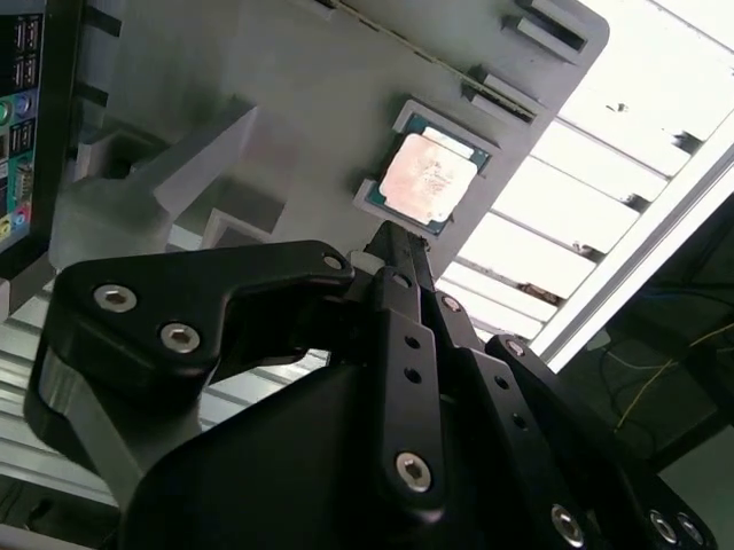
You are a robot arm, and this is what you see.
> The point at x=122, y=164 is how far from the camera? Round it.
The point at x=122, y=164 sits 10 inches from the camera.
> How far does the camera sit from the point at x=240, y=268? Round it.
The camera depth at the point at x=240, y=268 is 4 inches.
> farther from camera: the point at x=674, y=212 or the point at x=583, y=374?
Checking the point at x=674, y=212 against the point at x=583, y=374, the farther from the camera turns out to be the point at x=583, y=374.
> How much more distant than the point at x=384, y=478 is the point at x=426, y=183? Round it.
The front-to-back separation from the point at x=384, y=478 back to the point at x=426, y=183 is 7 inches.
